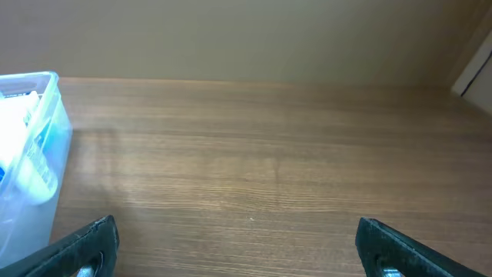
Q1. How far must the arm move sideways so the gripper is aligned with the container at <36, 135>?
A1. Around 22.5 centimeters left.

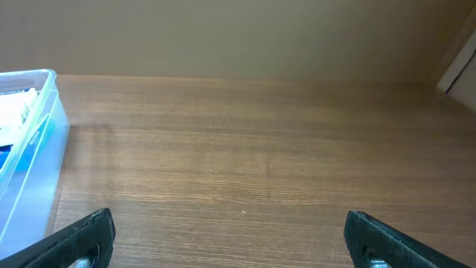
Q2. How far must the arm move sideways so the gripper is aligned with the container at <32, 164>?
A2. Around 21.8 centimeters left.

